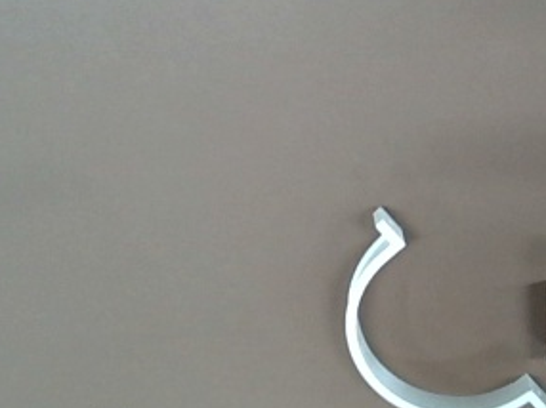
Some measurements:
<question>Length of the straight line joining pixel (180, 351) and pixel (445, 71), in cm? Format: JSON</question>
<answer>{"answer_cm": 29.1}</answer>
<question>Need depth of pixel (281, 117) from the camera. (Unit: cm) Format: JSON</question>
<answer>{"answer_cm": 51.1}</answer>
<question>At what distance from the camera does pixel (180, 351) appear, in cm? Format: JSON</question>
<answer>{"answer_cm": 58.5}</answer>
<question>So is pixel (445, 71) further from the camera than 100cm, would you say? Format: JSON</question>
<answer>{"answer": false}</answer>
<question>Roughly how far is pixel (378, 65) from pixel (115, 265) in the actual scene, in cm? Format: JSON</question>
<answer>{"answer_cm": 24.3}</answer>
